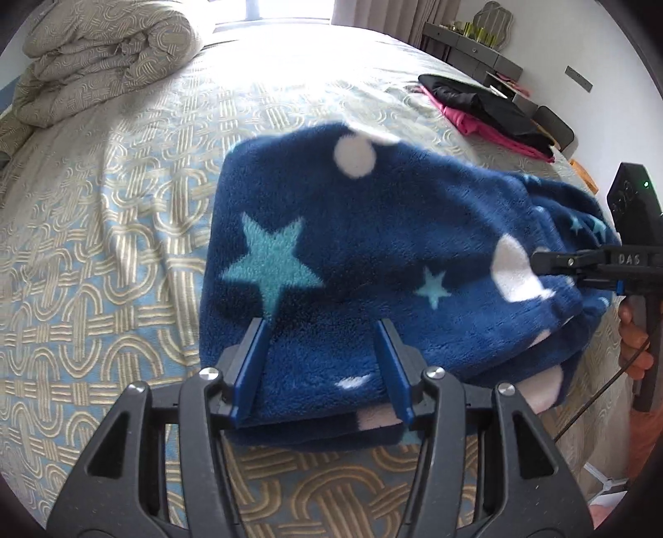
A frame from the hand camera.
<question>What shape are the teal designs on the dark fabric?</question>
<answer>They are five-pointed stars.</answer>
<question>What's the distance from my viewpoint to the spot near (373, 248) (inches)? Round it.</question>
<answer>Approx. 6 inches.</answer>
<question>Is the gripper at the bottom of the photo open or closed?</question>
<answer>The gripper is open, with a wide gap between its two jaws.</answer>
<question>Work out how far the spot at pixel (377, 159) is from the camera's viewpoint. (in inches) Round it.</question>
<answer>Approx. 6 inches.</answer>
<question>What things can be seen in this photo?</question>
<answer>In view are a folded blue fleece item, a patterned bedspread, a bunched-up cover, folded black and pink fabric, a dresser, a curtain, a gripper, and a hand holding another black device.</answer>
